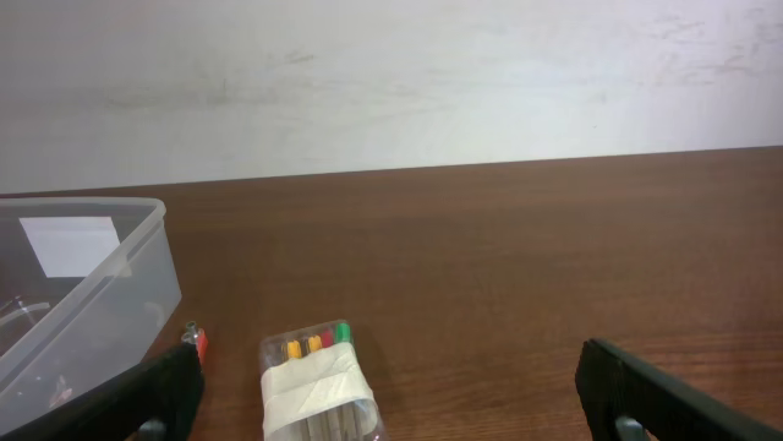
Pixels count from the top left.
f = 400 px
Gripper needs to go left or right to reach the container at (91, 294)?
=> left
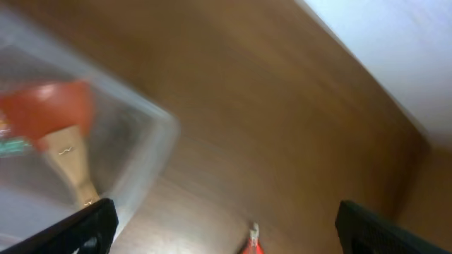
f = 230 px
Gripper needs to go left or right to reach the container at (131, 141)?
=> left
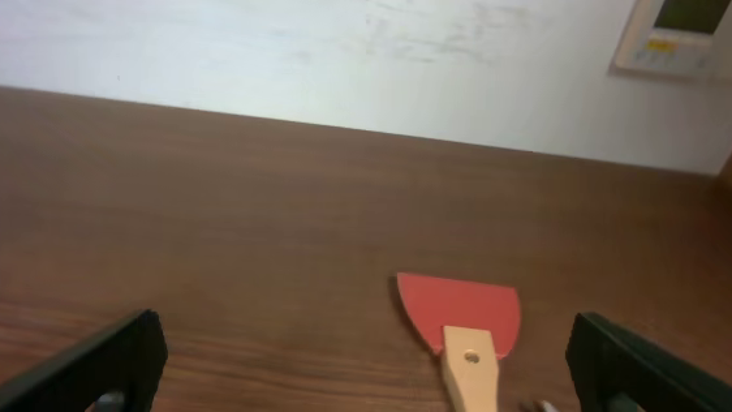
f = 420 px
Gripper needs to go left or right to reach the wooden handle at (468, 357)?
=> right
